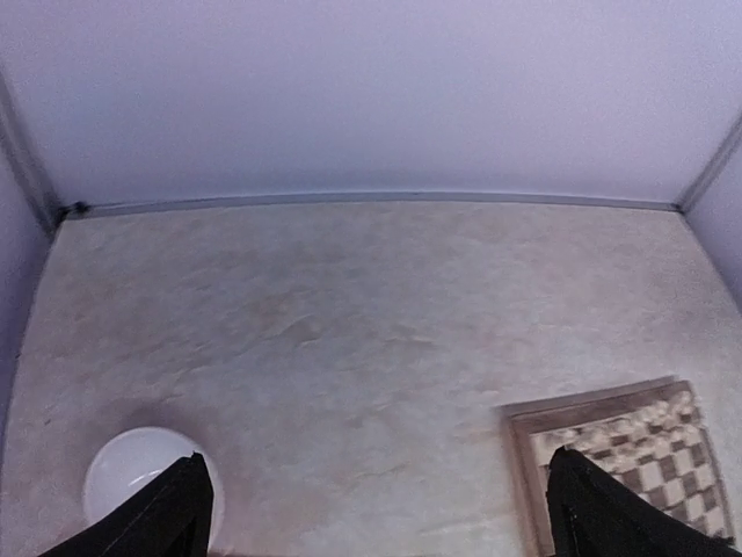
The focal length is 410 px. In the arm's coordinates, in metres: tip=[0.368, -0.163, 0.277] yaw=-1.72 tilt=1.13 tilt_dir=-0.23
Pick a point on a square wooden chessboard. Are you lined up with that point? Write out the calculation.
Square wooden chessboard: pixel (642, 432)
Going straight down, the gripper lands at: (325, 532)
Gap right in the picture ≈ 0.343 m
Gap up in the picture ≈ 0.070 m
Picture right, in the arm's axes = (cos(yaw), sin(yaw)) = (cos(-1.72), sin(-1.72)) = (-0.149, -0.989)
Picture up, in the arm's axes = (-sin(yaw), cos(yaw)) = (0.989, -0.149)
Move = gap right · picture right + gap up · picture up = 0.343 · (-0.149, -0.989) + 0.070 · (0.989, -0.149) = (0.018, -0.350) m
Goal = tip + move = (0.368, -0.163) + (0.018, -0.350) = (0.386, -0.513) m
Length of the move = √(0.018² + (-0.350)²) = 0.350 m
Lined up (within 0.02 m)? 0.350 ≥ 0.02, so no
